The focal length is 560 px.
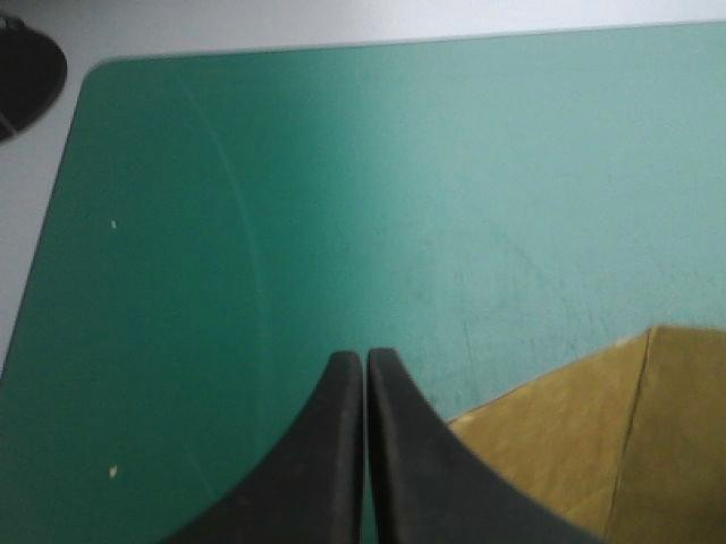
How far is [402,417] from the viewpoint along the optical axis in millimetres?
88

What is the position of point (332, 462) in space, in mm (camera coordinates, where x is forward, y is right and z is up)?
(76, -3, -29)

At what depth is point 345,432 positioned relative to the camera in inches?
3.32

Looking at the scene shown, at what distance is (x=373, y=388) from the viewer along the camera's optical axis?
100 millimetres

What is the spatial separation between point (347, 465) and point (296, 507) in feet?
0.042

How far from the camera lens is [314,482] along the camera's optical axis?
71 mm

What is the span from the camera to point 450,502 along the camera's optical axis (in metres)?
0.065

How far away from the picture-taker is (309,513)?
6.3 centimetres

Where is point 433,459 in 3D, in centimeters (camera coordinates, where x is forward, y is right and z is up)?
(7.6, 1.0, -2.9)

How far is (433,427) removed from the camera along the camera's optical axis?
0.085 metres

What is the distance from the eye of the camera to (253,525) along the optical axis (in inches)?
2.42

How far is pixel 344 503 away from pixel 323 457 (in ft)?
0.035

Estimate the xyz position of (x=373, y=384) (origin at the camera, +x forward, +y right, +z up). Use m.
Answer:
(0.100, 0.003, -0.025)

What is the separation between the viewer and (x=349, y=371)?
4.10 inches
